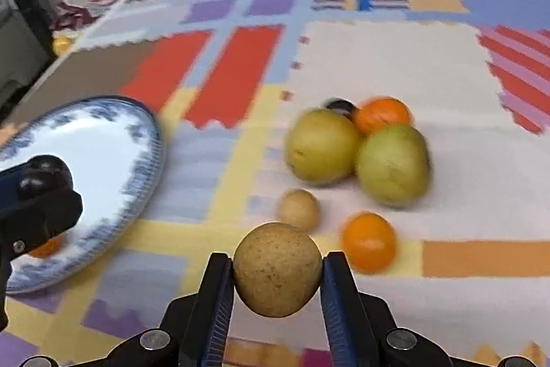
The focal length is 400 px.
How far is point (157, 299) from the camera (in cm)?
22.6
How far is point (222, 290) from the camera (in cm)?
9.9
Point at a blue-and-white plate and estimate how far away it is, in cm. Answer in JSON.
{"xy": [109, 145], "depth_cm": 33.3}
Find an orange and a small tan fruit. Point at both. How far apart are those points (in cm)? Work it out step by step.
Orange: at (369, 238), depth ≈ 20.5 cm
Small tan fruit: at (275, 259), depth ≈ 11.1 cm
Offset in the image plane ≈ 5.1 cm
Depth offset = 20.5 − 11.1 = 9.4 cm
Distance = √(offset in the image plane² + depth offset²) = √(5.1² + 9.4²) = 10.7 cm
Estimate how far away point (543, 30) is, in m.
0.365
